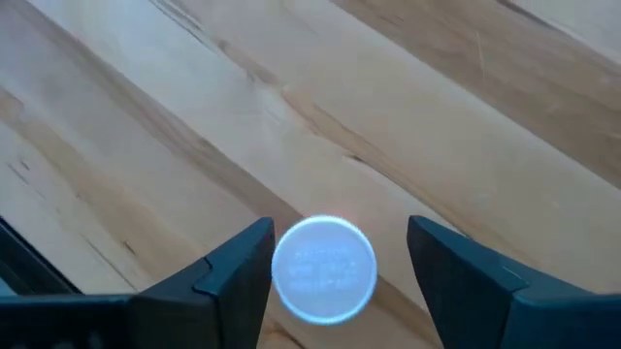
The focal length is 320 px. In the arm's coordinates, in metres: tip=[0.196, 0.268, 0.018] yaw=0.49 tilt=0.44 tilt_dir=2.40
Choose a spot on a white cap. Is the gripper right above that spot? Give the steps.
White cap: at (324, 265)
Spot straight below the gripper: (346, 229)
Offset right in the picture ≈ -0.004 m
Offset up in the picture ≈ -0.005 m
Picture right, in the arm's axes = (cos(yaw), sin(yaw)) = (cos(0.49), sin(0.49)) = (0.882, 0.471)
Picture up, in the arm's axes = (-sin(yaw), cos(yaw)) = (-0.471, 0.882)
Move = offset right × picture right + offset up × picture up = -0.004 × (0.882, 0.471) + (-0.005) × (-0.471, 0.882) = (-0.001, -0.006) m
Target = tip + move = (0.196, 0.268) + (-0.001, -0.006) = (0.195, 0.262) m
Length of the move = √((-0.001)² + (-0.006)²) = 0.006 m
Lined up (within 0.02 m)? 0.006 < 0.02, so yes
